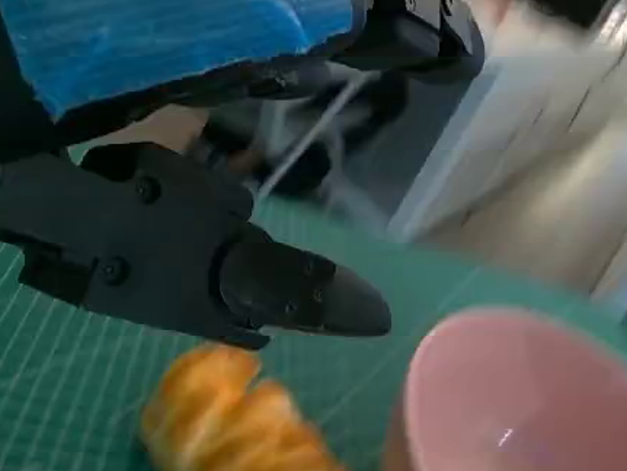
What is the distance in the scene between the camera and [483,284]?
1.697 feet

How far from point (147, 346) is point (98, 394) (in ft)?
0.128

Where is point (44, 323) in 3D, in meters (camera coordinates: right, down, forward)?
(-0.140, 0.046, 0.315)

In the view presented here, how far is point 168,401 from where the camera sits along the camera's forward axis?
26.9cm

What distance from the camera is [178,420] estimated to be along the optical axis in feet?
0.859

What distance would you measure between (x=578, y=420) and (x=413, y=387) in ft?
0.465

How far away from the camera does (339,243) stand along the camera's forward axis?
0.483 metres

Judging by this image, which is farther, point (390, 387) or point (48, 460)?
point (390, 387)

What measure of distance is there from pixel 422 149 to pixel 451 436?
1.035m

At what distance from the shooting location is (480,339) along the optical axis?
311 millimetres

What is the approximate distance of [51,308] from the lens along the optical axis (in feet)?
1.063

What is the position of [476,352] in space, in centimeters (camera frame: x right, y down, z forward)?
(9.0, 6.5, 31.3)

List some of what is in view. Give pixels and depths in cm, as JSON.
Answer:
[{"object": "oblong golden bread", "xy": [249, 458], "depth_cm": 25.3}, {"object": "pink bowl", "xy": [557, 436], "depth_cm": 32.7}]

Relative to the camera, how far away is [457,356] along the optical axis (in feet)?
1.005

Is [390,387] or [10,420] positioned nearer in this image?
[10,420]

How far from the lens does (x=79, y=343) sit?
31.5 cm

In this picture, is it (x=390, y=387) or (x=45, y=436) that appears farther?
(x=390, y=387)

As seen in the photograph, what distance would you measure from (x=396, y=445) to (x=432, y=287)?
26.4cm
